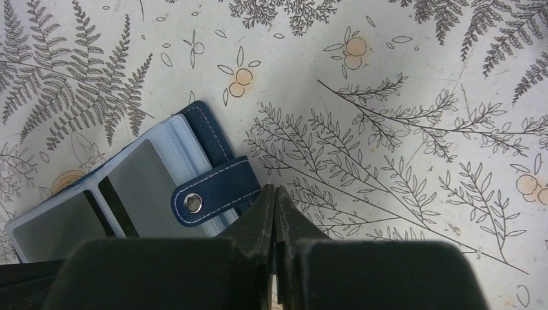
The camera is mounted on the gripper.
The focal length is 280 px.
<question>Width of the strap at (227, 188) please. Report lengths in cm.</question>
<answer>2.0 cm</answer>
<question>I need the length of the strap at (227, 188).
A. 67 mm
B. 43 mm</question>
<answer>B.</answer>
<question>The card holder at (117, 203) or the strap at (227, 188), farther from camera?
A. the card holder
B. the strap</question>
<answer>A.</answer>
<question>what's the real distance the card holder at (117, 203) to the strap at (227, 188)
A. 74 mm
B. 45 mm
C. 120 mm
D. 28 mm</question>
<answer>A.</answer>
